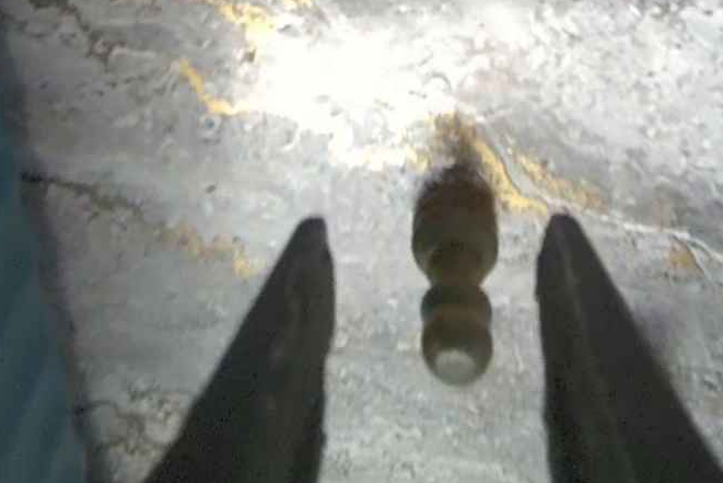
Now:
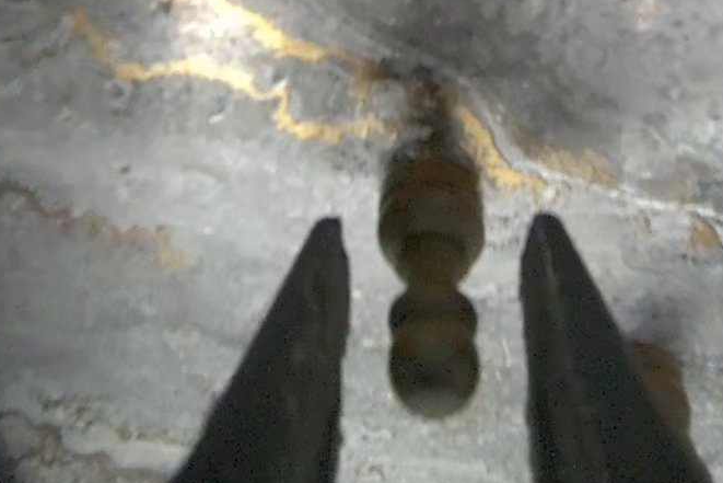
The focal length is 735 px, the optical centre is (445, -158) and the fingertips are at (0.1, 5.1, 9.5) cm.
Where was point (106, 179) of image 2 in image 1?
[196, 196]
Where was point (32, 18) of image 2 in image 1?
[148, 64]
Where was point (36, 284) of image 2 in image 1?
[134, 286]
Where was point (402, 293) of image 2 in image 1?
[431, 287]
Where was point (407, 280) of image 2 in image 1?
[435, 277]
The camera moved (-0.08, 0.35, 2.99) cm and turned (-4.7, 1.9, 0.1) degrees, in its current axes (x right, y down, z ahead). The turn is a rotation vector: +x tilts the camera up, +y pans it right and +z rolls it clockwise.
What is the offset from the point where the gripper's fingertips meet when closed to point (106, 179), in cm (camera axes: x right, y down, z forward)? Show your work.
Match in image 1: (196, 196)
Lens distortion: small
Without the rotation = (196, 196) rotated by (4.7, -1.9, -0.1) degrees = (178, 128)
Parallax in x = 178 - 106 = 72 px
Pixels from centre = 178 - 445 = -267 px
Depth = (focal length * move right - pixels from centre * move ahead) / parallax = (735 * (-0.08) - (-267) * 2.99) / 72 = (-58.8 - (-798.33)) / 72 = 739.53 / 72 = 10.3 cm
Right of the camera ~ -4.7 cm
Down from the camera ~ 4.4 cm
From the fingertips = (right, down, depth) - fingertips = (-4.7, 4.4, 10.3) - (0.1, 5.1, 9.5) = (-4.8, -0.7, 0.8) cm
Between the fingers? maybe
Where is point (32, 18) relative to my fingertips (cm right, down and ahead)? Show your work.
Match in image 1: (148, 64)
Lens distortion: small
Without the rotation = (148, 64) rotated by (4.7, -1.9, -0.1) degrees = (126, 3)
Parallax in x = 126 - 32 = 94 px
Pixels from centre = 126 - 445 = -319 px
Depth = (focal length * move right - pixels from centre * move ahead) / parallax = (735 * (-0.08) - (-319) * 2.99) / 94 = (-58.8 - (-953.81)) / 94 = 895.01 / 94 = 9.5 cm
Right of the camera ~ -5.4 cm
Down from the camera ~ 2.1 cm
From the fingertips = (right, down, depth) - fingertips = (-5.4, 2.1, 9.5) - (0.1, 5.1, 9.5) = (-5.5, -3.0, 0.0) cm
Between the fingers? no
